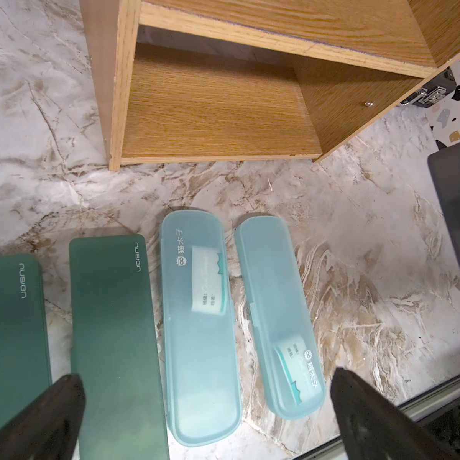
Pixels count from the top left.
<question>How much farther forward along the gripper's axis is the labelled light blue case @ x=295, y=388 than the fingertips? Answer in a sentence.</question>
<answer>I'd say 12.2 cm.</answer>
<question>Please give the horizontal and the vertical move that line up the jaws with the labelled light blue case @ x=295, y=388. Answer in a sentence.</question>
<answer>Slide 9.6 cm right and 17.9 cm down.</answer>
